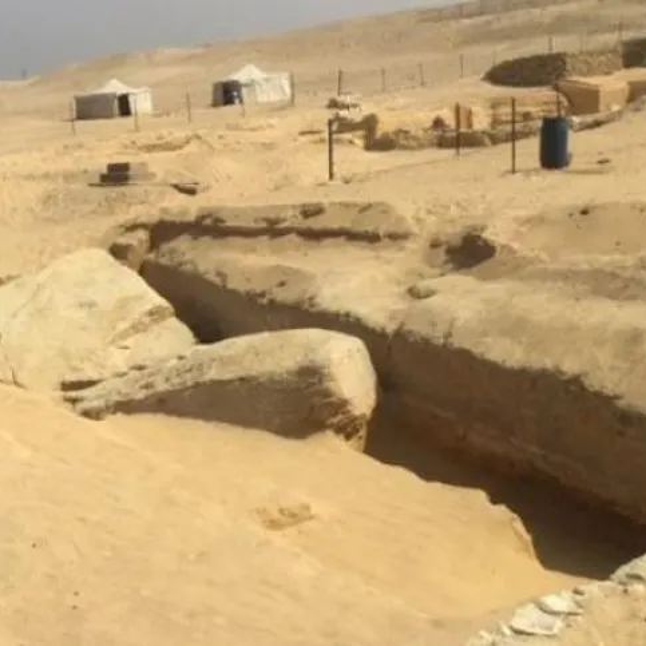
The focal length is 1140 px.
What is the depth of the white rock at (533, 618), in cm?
446.9
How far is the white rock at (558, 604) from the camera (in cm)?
456.6
